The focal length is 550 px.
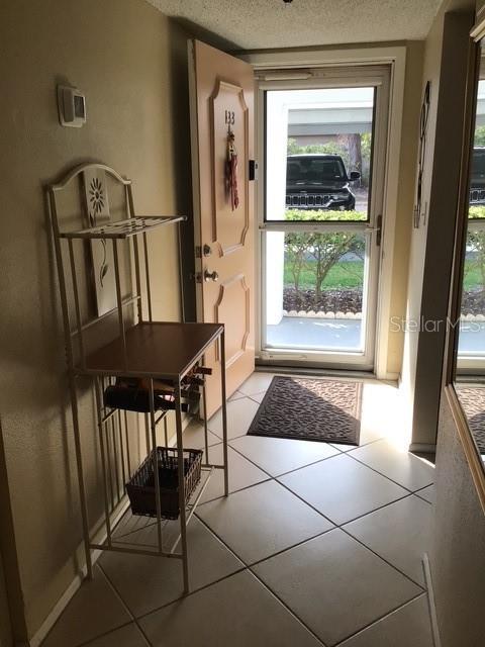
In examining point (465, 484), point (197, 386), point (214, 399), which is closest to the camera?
point (465, 484)

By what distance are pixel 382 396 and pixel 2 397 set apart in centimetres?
250

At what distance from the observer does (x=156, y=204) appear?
258 cm

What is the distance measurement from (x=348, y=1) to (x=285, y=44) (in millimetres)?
848

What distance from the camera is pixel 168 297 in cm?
277

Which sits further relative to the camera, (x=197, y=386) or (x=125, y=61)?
(x=197, y=386)

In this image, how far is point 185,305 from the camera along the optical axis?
312 centimetres

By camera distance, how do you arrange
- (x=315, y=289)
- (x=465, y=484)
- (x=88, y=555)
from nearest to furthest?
1. (x=465, y=484)
2. (x=88, y=555)
3. (x=315, y=289)

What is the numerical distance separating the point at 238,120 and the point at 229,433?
177 centimetres

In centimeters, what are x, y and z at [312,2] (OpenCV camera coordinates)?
(30, -139, 238)

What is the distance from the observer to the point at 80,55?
1.82 meters

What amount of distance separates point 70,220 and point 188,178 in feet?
4.33

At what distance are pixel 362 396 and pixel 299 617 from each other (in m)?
1.83

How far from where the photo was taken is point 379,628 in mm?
1729

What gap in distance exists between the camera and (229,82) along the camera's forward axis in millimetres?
2979

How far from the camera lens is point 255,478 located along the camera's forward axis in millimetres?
2551

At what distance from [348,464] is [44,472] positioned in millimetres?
1505

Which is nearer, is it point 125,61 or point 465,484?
point 465,484

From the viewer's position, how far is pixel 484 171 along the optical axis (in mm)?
1509

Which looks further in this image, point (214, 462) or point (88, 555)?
point (214, 462)

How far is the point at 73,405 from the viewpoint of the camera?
179 cm

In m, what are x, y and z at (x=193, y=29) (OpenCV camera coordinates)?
(-0.25, -1.52, 2.84)

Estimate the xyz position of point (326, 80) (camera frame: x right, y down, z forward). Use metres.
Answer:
(0.52, -1.50, 3.39)
